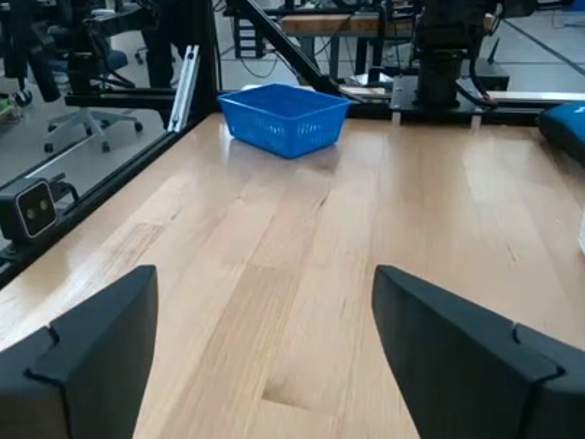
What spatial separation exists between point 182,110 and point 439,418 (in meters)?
0.678

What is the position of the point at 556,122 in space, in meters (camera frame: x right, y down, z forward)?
(0.313, -0.117, 0.605)

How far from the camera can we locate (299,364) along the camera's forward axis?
30.1 centimetres

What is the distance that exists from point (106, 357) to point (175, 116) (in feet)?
2.202

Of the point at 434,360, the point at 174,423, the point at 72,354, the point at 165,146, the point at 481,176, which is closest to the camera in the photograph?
the point at 72,354

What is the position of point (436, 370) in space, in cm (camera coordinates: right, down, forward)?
(2.5, 2.6, 8.6)

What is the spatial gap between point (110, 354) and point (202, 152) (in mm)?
563

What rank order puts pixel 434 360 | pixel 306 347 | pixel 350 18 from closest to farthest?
pixel 434 360
pixel 306 347
pixel 350 18

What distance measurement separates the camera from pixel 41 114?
3.609m

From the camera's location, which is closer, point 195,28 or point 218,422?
point 218,422

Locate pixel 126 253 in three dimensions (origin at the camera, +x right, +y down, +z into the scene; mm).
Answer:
(-148, 30, 404)

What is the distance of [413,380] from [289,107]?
623 millimetres

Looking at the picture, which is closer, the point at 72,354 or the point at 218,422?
the point at 72,354

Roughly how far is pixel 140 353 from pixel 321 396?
0.702 ft

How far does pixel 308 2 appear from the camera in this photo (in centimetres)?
228.1

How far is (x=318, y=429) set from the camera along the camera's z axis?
0.860 feet

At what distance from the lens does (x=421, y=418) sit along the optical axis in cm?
9.2

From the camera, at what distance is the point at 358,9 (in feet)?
6.647

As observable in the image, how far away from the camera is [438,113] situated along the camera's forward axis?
0.700 meters

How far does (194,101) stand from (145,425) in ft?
1.905

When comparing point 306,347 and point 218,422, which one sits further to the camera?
point 306,347

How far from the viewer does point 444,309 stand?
86 millimetres

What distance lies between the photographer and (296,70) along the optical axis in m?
0.731
